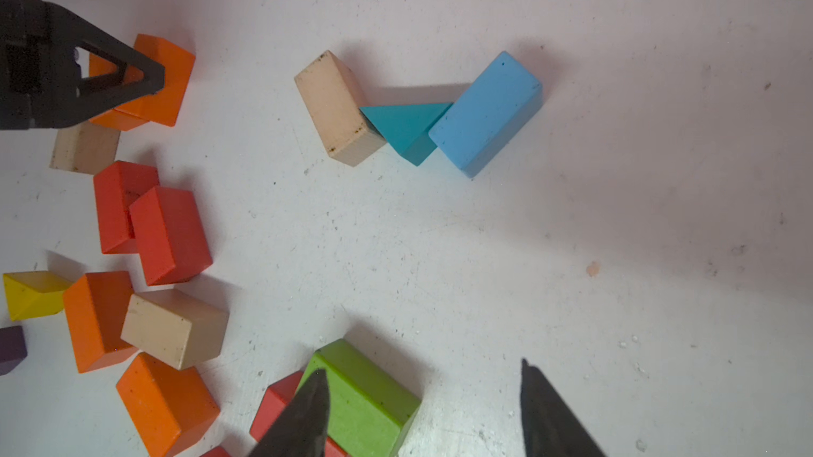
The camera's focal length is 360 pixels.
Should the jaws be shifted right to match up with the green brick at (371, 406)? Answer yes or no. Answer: No.
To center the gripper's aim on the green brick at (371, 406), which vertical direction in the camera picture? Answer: down
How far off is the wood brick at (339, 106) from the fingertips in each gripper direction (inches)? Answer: left by 2.2 / up by 1.2 / forward by 5.9
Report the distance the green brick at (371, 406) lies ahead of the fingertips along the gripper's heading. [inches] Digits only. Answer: 2.2
